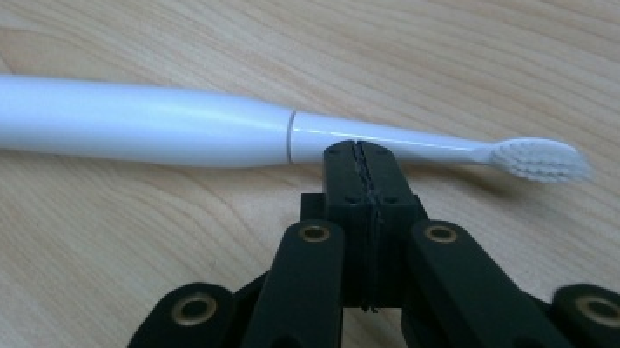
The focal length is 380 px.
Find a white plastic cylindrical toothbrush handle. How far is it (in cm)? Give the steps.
Pixel: (133, 122)
Edge pixels: (117, 159), (124, 85)
Size in pixels = sqrt((124 - 117)^2 + (159 - 85)^2) = 74 px
Physical size ≈ 2.4 cm
Distance = focal length * physical size / size in pixels = 380 * 2.4 / 74 = 12.3 cm
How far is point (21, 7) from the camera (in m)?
0.16
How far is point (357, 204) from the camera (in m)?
0.08
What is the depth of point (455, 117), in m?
0.13
